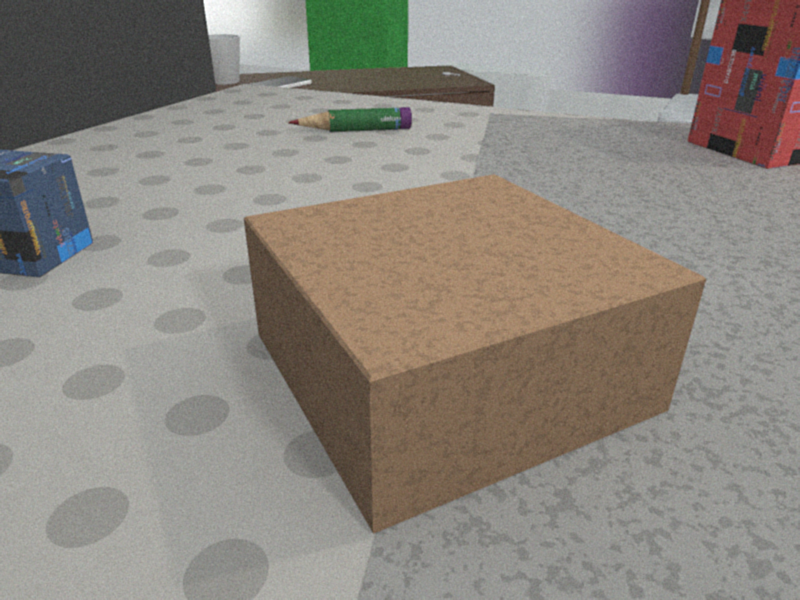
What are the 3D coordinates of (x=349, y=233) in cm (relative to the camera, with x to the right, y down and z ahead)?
(-1.6, -2.1, 19.2)

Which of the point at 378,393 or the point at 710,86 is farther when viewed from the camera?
the point at 710,86

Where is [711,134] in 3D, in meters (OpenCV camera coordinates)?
(0.229, -0.122, 0.447)

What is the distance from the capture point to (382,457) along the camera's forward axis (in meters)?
0.139

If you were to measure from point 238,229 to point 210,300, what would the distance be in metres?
0.075

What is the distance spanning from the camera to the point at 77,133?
0.484 meters

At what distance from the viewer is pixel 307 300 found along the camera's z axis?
6.16 inches

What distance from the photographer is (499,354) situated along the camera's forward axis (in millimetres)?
142

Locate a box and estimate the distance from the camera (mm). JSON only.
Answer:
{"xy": [462, 334], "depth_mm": 142}

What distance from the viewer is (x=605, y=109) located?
3.978 m

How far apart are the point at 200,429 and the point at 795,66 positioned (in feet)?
1.343

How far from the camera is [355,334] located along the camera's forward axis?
0.464 feet

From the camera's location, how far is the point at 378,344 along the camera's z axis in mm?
138

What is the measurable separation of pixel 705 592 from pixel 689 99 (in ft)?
7.317

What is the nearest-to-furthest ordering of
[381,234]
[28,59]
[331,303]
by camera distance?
[331,303] → [381,234] → [28,59]

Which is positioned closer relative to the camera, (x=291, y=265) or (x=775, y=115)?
(x=291, y=265)

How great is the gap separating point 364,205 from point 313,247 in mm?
38

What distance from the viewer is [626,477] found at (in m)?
0.168
